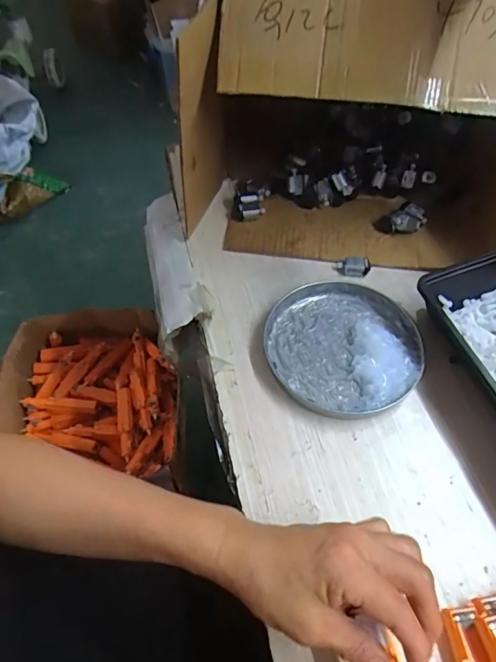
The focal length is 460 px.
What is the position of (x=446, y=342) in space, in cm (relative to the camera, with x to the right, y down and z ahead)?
(19.2, 1.1, 44.3)

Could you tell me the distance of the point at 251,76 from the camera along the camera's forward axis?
39.4 cm

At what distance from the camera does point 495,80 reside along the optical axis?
0.386 metres

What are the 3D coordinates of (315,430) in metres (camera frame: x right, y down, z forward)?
(0.058, 0.087, 0.397)

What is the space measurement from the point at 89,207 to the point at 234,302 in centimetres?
124.9

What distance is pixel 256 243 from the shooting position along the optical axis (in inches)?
20.48

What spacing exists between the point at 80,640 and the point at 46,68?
231.3 centimetres

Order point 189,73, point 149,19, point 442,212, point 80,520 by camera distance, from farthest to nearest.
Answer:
1. point 149,19
2. point 442,212
3. point 189,73
4. point 80,520

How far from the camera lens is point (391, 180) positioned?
1.859 ft

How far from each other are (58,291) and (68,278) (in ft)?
0.230

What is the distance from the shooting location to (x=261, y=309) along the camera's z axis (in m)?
0.474

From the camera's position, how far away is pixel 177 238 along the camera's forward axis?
1.725 feet

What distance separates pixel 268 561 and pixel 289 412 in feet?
0.556

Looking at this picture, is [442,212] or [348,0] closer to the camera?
[348,0]

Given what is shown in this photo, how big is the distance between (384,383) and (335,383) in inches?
1.71

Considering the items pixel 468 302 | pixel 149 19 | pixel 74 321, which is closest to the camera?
pixel 468 302

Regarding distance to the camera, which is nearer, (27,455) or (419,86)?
(27,455)

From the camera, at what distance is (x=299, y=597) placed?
0.237 metres

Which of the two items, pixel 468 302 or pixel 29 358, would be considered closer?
pixel 468 302

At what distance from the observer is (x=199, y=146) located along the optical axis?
470mm

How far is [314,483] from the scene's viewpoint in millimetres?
369

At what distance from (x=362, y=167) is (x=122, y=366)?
0.524 m

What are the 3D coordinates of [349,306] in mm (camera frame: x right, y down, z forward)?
(106, -25, 477)
